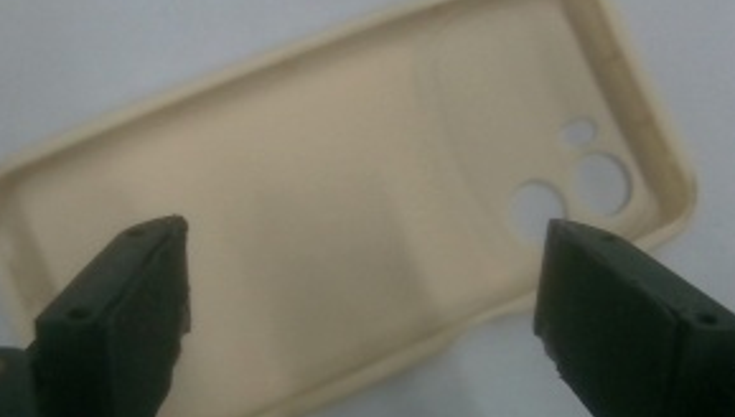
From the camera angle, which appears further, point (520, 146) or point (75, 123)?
point (520, 146)

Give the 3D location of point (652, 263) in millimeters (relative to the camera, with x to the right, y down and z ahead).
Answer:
(41, 8, 84)

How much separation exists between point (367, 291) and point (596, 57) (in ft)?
0.309

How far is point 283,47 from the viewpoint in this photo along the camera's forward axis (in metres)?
0.144

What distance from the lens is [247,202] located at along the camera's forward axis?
0.138m

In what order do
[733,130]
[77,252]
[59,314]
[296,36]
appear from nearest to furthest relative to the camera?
[59,314] < [77,252] < [296,36] < [733,130]

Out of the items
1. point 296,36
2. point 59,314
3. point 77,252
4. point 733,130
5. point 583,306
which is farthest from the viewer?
point 733,130

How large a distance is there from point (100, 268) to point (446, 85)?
10.7 centimetres

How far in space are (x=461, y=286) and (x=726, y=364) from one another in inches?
3.15

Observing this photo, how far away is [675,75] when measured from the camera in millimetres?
169

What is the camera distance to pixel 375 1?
153 mm

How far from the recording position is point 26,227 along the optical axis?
125 millimetres

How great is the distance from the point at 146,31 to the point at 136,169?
0.119 feet

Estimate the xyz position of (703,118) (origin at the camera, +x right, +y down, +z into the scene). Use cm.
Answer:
(9.7, -2.6, 16.9)

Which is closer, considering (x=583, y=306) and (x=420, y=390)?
(x=583, y=306)

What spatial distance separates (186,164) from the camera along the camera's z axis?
0.444 ft

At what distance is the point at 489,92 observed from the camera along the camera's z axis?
0.513ft

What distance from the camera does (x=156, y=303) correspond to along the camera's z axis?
0.080 metres

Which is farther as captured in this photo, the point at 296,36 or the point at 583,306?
the point at 296,36

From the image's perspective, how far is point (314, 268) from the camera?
13.9 cm

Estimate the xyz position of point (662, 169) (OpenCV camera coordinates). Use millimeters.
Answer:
(83, -11, 164)

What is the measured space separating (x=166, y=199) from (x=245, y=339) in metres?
0.040

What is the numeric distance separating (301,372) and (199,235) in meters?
0.042
